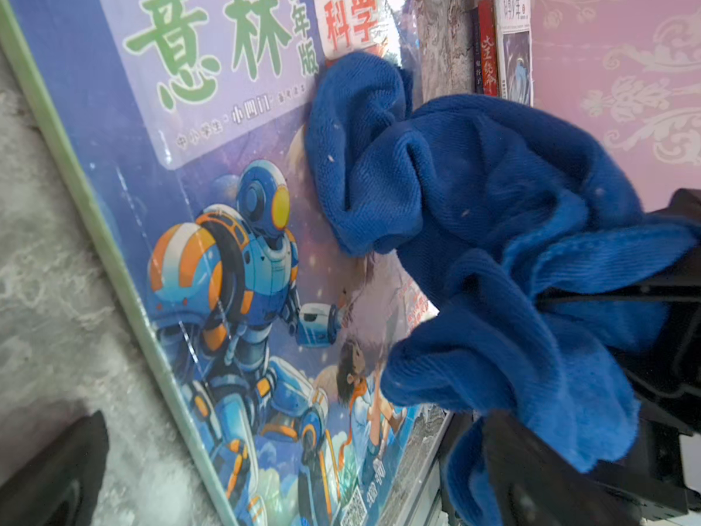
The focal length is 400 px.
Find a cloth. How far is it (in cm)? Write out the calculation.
Location: (500, 202)
Edge pixels: (426, 402), (531, 108)
Apparent size = √((531 - 426)² + (402 - 108)²) = 312 px
True size ≈ 12.3 cm
Depth = focal length × true size / apparent size = 400 × 12.3 / 312 = 15.8 cm
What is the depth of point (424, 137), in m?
0.177
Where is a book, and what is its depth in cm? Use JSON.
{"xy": [176, 9], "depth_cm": 10.9}
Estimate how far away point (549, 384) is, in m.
0.120
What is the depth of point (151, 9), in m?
0.103
